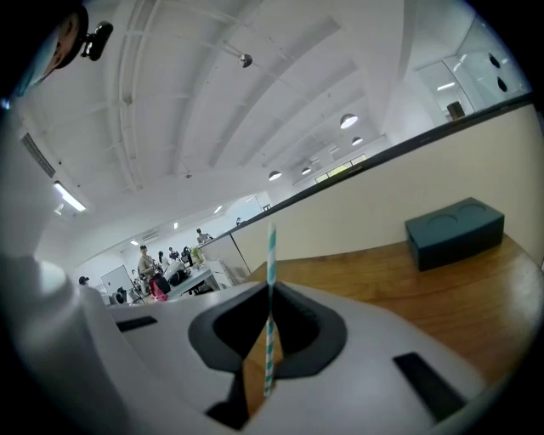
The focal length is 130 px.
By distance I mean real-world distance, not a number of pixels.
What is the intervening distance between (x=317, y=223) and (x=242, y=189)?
4.601 meters

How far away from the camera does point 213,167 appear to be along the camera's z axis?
4219 mm

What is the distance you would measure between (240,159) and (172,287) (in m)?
4.565

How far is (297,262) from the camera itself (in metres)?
0.591

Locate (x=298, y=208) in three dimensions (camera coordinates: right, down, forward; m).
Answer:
(0.105, -0.038, 0.524)

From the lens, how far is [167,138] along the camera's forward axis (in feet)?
7.268

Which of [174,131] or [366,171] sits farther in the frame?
[174,131]

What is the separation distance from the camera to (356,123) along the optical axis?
3.867 meters

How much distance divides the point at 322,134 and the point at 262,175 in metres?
3.004

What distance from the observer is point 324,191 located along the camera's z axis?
43.4 centimetres

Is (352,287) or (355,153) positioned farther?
(355,153)

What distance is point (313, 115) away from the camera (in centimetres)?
336.1

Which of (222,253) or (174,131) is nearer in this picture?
(222,253)

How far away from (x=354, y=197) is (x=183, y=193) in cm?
450.1

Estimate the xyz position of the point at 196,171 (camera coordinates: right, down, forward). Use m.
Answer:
(-2.628, -1.596, 3.859)

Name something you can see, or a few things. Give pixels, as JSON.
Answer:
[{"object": "box", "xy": [452, 229]}, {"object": "straw", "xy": [272, 255]}]

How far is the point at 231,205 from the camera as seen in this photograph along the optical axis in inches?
218.72

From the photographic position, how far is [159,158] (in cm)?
253.8
